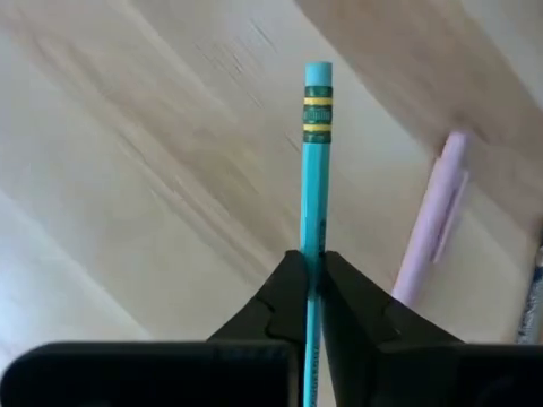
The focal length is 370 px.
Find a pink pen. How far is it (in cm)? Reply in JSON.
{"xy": [449, 175], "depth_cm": 13.9}
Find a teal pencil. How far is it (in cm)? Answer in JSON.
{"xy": [319, 69], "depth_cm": 9.3}
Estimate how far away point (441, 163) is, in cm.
14.0
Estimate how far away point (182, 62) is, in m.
0.14
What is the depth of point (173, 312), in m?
0.16
